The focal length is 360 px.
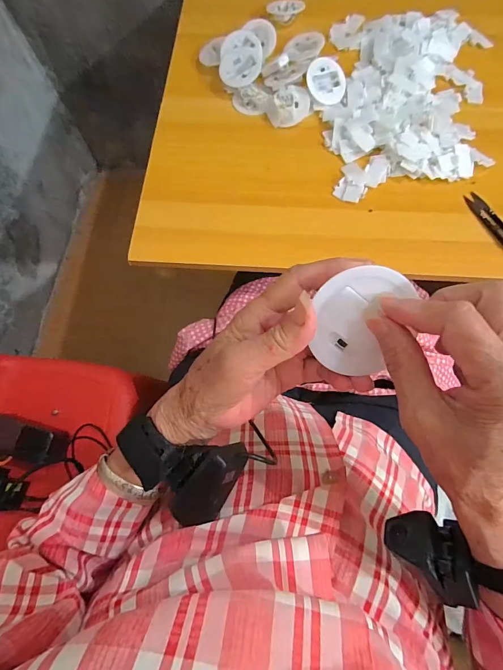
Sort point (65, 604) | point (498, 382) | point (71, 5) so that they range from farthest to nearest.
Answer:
point (71, 5) > point (65, 604) > point (498, 382)

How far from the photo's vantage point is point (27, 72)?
0.852 meters

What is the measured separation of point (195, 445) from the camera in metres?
0.263

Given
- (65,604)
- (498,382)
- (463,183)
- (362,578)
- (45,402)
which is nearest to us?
(498,382)

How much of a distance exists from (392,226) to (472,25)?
411mm

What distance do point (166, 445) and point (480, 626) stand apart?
0.808 ft

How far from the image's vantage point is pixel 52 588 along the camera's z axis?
22.6cm

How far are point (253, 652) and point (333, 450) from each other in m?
0.184

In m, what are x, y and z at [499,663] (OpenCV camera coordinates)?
(0.159, 0.210, 0.229)

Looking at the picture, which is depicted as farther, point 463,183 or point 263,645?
point 463,183

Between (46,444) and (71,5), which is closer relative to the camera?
(46,444)

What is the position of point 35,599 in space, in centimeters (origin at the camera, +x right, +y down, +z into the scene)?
(-13.2, 16.2, 21.9)

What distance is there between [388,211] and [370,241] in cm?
4.6

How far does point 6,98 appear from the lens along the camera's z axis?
80.9 centimetres

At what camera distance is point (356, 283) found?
0.203 metres

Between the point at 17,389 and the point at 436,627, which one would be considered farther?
the point at 17,389

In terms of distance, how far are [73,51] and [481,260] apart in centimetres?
99.8

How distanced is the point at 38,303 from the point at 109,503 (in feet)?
3.000

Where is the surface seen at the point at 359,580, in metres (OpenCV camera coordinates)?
(0.074, 0.167, 0.244)

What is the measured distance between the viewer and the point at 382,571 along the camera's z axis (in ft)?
0.809

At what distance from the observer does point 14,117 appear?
2.745 ft

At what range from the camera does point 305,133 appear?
55.8 centimetres

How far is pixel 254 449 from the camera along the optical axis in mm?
318
